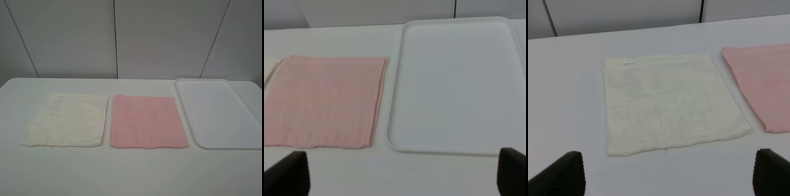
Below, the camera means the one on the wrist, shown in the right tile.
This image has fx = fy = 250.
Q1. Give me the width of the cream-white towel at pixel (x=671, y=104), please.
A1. Around 25 cm.

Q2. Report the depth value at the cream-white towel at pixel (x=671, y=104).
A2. Around 49 cm.

